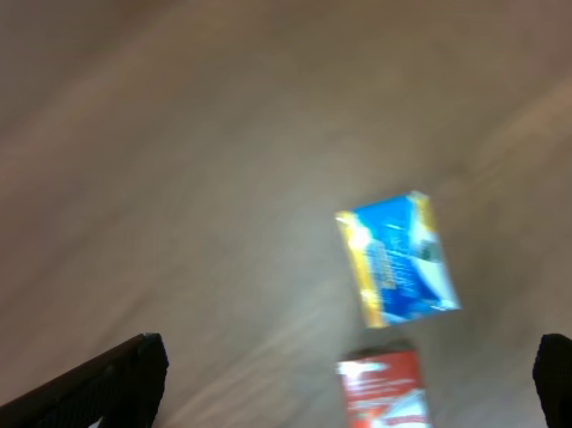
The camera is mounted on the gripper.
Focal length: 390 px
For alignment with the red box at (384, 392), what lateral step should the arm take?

right by 3.4 cm

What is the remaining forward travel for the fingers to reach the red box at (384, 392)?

~17.3 cm

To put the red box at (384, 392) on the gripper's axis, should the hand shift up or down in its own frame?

down

